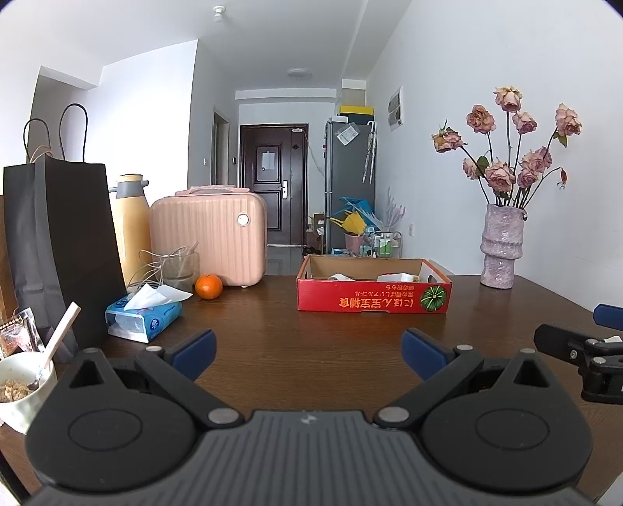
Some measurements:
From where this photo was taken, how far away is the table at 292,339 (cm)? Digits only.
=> 49.7
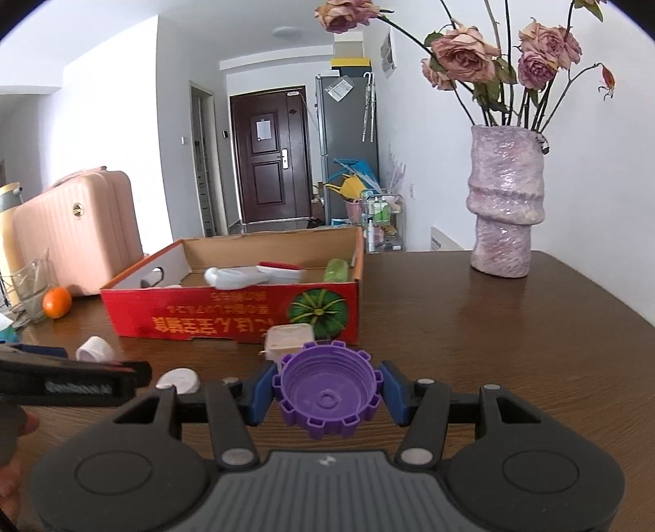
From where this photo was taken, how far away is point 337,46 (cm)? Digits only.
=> 275.5
